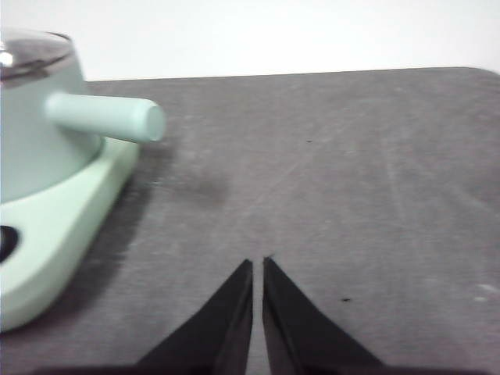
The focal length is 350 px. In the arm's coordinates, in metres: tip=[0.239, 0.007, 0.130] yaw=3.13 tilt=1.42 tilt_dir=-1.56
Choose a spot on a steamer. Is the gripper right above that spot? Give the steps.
Steamer: at (34, 125)
Where the gripper would land: below the image
Error right in the image ~ -0.162 m
Error up in the image ~ 0.151 m
Image right, in the arm's axes = (cos(yaw), sin(yaw)) = (cos(3.13), sin(3.13)) = (-1.000, 0.012)
Image up, in the arm's axes = (-sin(yaw), cos(yaw)) = (-0.012, -1.000)
Move = error right * image right + error up * image up = -0.162 * (-1.000, 0.012) + 0.151 * (-0.012, -1.000) = (0.160, -0.153) m
Goal = tip + move = (0.239, 0.007) + (0.160, -0.153) = (0.399, -0.146) m
Length of the move = sqrt(0.160**2 + (-0.153)**2) = 0.221 m
Lined up (within 0.02 m)? 0.221 >= 0.02, so no
